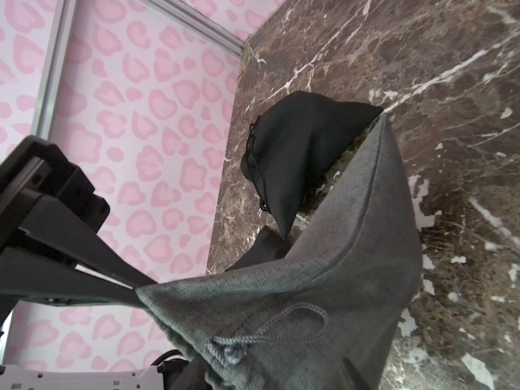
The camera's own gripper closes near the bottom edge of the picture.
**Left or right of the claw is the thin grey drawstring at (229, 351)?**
left

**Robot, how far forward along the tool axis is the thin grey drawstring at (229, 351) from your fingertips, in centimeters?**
around 3.0cm

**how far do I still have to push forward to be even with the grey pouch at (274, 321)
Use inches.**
around 1.7in

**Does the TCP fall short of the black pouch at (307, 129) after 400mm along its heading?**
no

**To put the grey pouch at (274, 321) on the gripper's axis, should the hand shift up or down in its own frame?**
down

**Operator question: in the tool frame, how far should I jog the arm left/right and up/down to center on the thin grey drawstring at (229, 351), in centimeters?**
2.0cm left; 2.8cm down

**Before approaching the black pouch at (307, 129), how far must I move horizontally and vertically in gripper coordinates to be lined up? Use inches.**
1.8in right; 1.6in up

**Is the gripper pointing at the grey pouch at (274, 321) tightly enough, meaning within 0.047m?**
yes

